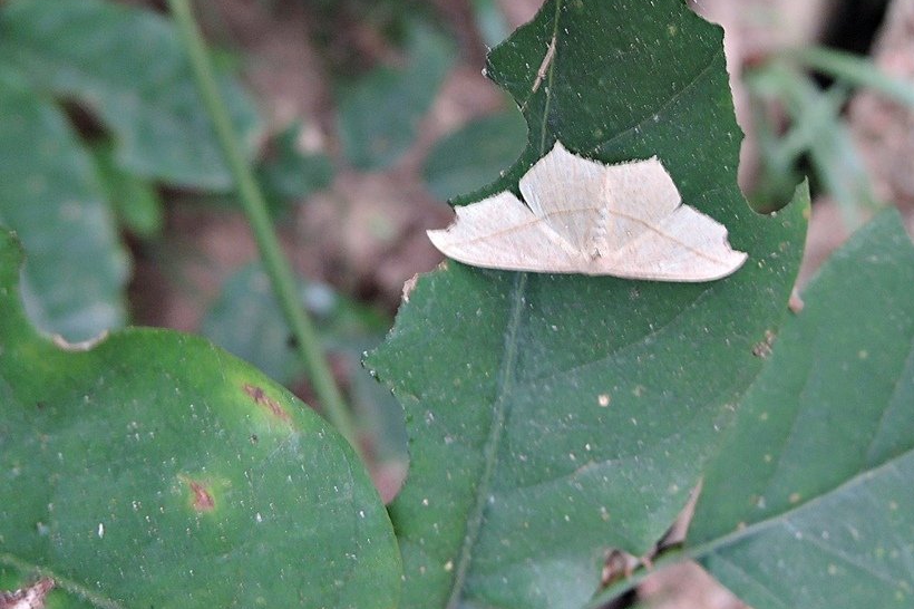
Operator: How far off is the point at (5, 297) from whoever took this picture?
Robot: 0.100 metres
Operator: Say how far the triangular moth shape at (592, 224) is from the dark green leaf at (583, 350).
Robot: 0.013 metres
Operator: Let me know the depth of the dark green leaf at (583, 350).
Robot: 0.109 metres
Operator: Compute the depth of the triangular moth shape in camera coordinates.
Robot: 0.109 metres
